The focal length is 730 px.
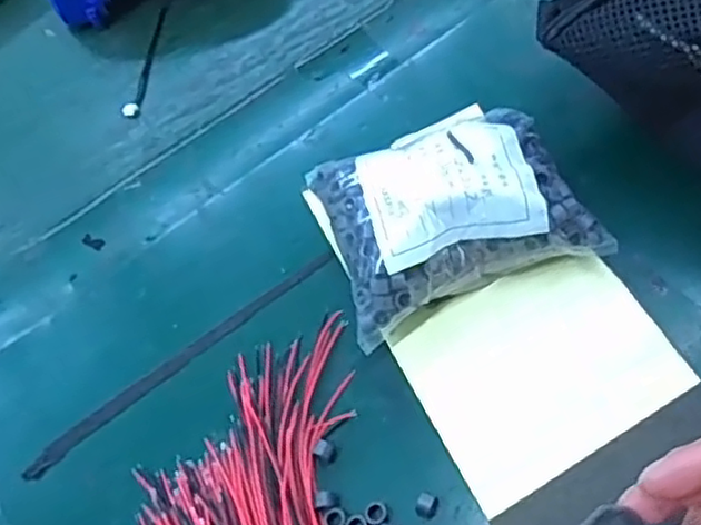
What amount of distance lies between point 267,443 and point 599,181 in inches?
8.95

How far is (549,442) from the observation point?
343 millimetres

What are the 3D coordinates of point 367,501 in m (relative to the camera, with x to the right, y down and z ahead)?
(0.009, 0.110, 0.346)

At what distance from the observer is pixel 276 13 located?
529 millimetres

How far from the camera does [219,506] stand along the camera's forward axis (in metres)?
0.352

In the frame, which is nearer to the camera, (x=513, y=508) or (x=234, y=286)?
(x=513, y=508)

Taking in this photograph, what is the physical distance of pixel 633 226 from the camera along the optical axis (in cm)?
38.4

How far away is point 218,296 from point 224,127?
117 mm

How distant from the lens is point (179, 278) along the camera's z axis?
42.8 cm

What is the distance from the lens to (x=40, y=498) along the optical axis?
386mm

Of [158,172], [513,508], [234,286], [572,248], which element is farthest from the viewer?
[158,172]

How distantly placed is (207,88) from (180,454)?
24.8 centimetres

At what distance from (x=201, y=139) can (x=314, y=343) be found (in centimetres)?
16.0

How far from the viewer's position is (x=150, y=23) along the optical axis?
543 millimetres

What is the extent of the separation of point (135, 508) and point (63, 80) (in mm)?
306

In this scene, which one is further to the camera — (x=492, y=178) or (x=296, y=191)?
(x=296, y=191)

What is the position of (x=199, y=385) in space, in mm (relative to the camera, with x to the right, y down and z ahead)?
(-75, 63, 395)

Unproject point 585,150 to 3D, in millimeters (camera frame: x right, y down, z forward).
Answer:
(139, -66, 413)

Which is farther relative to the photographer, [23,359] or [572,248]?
[23,359]

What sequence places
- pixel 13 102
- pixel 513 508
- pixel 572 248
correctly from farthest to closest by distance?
1. pixel 13 102
2. pixel 572 248
3. pixel 513 508

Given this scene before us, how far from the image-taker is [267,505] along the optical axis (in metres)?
0.349

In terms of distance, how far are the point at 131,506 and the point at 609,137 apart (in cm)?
31.8

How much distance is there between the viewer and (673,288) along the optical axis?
36.4 cm
